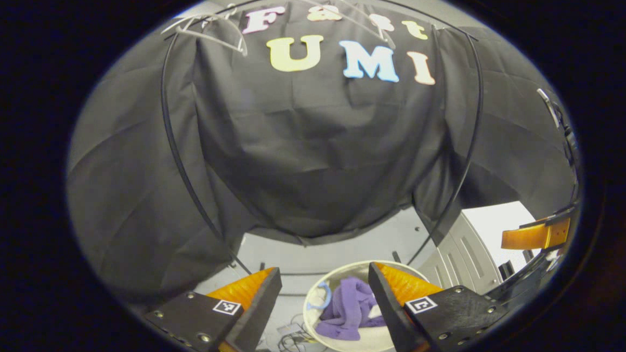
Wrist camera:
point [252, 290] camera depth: 9.6 centimetres
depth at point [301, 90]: 77.6 centimetres
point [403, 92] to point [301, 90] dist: 56.6 centimetres
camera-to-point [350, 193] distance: 92.6 centimetres
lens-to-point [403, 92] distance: 77.1 centimetres
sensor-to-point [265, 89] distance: 77.9 centimetres
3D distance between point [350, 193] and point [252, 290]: 86.8 centimetres
